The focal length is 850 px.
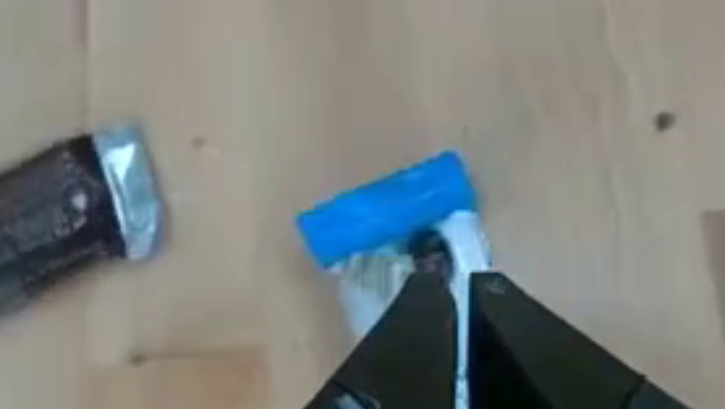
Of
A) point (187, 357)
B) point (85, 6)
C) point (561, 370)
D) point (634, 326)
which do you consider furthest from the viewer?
point (85, 6)

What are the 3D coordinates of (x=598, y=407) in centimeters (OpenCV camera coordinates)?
(2.0, 1.7, 7.1)

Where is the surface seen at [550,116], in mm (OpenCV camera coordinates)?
(37, -17, 165)

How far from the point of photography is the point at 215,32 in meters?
0.197

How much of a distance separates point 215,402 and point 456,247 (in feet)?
0.199

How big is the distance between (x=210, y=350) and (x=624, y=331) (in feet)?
0.274

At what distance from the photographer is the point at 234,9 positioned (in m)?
0.197

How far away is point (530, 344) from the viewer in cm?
8.5

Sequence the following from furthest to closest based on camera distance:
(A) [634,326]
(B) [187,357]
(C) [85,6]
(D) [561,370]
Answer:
(C) [85,6], (B) [187,357], (A) [634,326], (D) [561,370]

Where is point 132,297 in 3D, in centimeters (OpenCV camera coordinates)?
(-5.0, 2.0, 19.0)

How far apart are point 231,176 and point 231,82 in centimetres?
2.2

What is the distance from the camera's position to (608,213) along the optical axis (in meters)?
0.157

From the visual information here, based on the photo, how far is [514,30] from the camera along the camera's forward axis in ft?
0.562

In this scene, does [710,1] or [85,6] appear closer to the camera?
[710,1]

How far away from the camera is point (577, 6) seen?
0.168 metres

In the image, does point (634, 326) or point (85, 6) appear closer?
point (634, 326)

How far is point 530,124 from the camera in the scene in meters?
0.166

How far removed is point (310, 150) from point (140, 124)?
0.044 meters

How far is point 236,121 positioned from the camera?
0.624 ft

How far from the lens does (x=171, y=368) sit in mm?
183

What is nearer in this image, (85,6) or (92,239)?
(92,239)

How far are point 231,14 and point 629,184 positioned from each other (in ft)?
0.319

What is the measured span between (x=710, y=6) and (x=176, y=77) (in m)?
0.116
